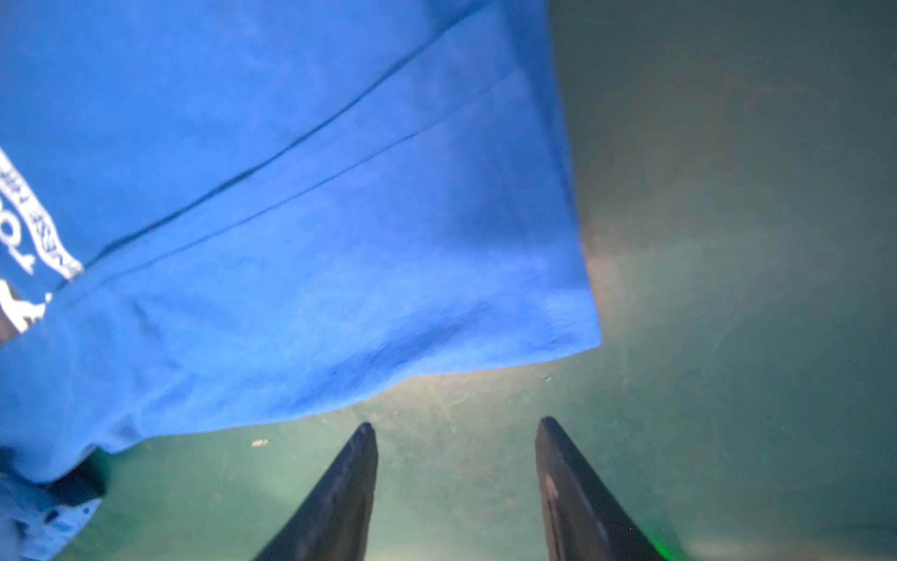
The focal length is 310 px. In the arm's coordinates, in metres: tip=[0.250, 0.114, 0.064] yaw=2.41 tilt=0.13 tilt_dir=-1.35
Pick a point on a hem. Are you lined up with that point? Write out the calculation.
Hem: pixel (291, 194)
Where the gripper would land: (455, 347)
Gap right in the image ≈ -0.065 m
Gap up in the image ≈ 0.060 m
Image right, in the arm's axes = (cos(yaw), sin(yaw)) = (cos(2.41), sin(2.41)) = (-0.744, 0.668)
Image up, in the arm's axes = (-sin(yaw), cos(yaw)) = (-0.668, -0.744)
Move = gap right × image right + gap up × image up = -0.065 × (-0.744, 0.668) + 0.060 × (-0.668, -0.744) = (0.008, -0.088) m
Goal = tip + move = (0.250, 0.114) + (0.008, -0.088) = (0.258, 0.026) m
Distance to move = √(0.008² + (-0.088)²) = 0.088 m
Lined up (within 0.02 m)? 0.088 ≥ 0.02, so no
